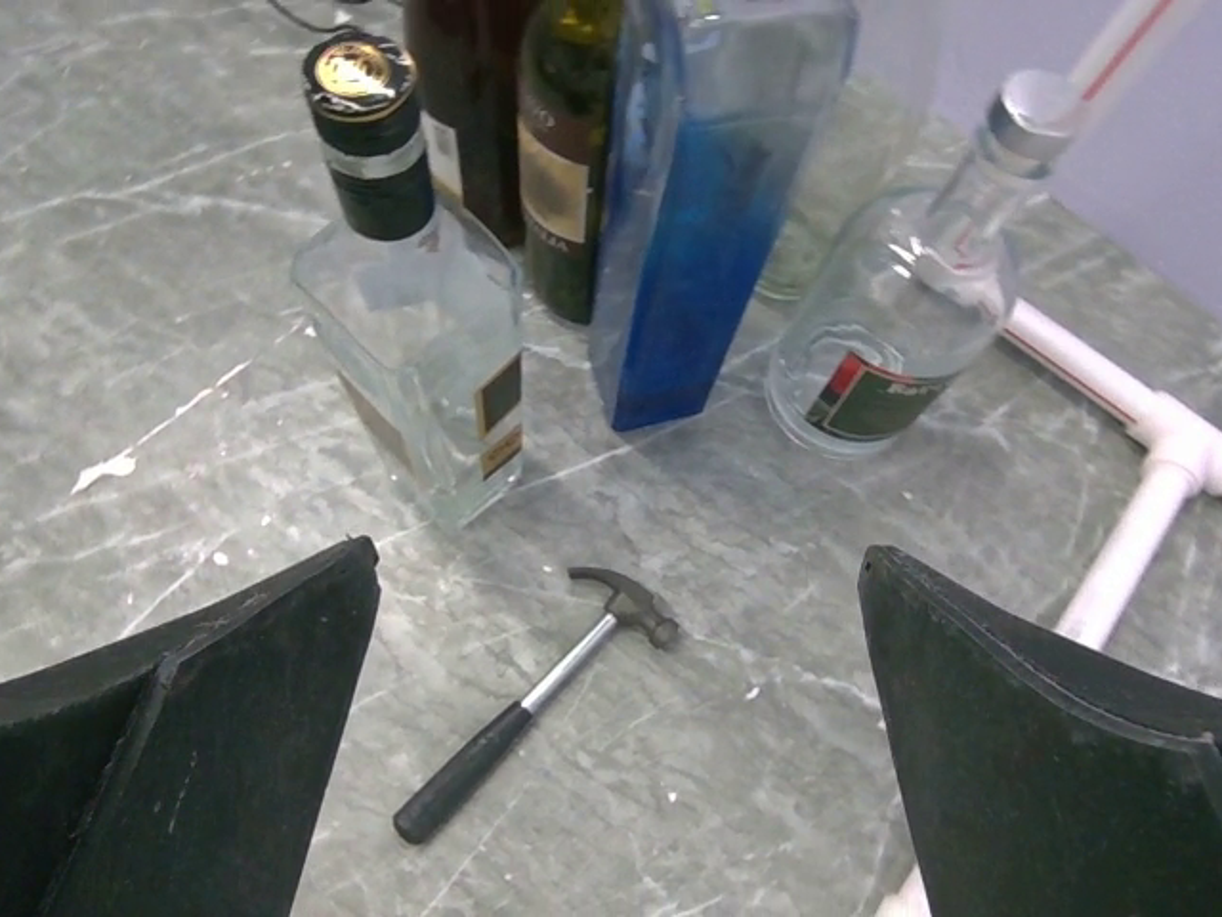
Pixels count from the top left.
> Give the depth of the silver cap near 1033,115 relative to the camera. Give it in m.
The silver cap near 1033,115 lies at roughly 0.294 m from the camera.
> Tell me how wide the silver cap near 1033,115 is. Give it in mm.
The silver cap near 1033,115 has a width of 30 mm.
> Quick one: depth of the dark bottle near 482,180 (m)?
The camera sees the dark bottle near 482,180 at a depth of 0.471 m.
